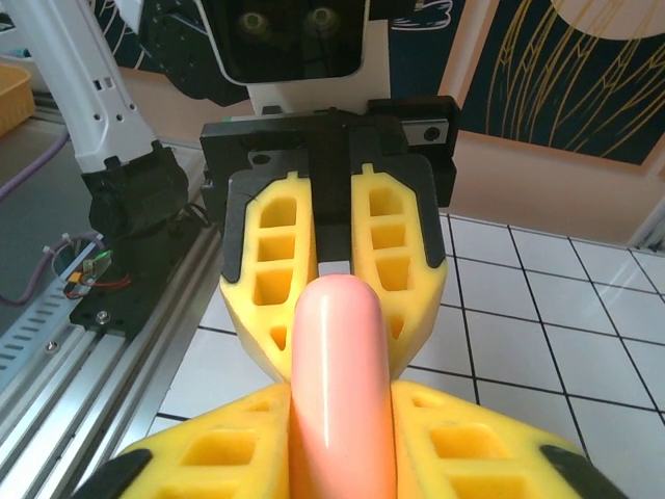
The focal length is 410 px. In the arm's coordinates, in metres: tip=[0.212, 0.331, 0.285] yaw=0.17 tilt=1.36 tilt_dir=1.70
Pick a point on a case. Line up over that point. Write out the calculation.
Case: pixel (341, 385)
Spot straight below the gripper: (341, 405)
Offset right in the picture ≈ -0.003 m
Offset up in the picture ≈ -0.004 m
Picture right, in the arm's axes = (cos(yaw), sin(yaw)) = (cos(0.17), sin(0.17)) = (0.986, 0.169)
Picture up, in the arm's axes = (-sin(yaw), cos(yaw)) = (-0.169, 0.986)
Move = offset right * picture right + offset up * picture up = -0.003 * (0.986, 0.169) + (-0.004) * (-0.169, 0.986) = (-0.002, -0.004) m
Goal = tip + move = (0.212, 0.331) + (-0.002, -0.004) = (0.210, 0.327) m
Length of the move = sqrt((-0.002)^2 + (-0.004)^2) = 0.004 m
Lined up before moving (within 0.02 m)? 0.004 < 0.02, so yes
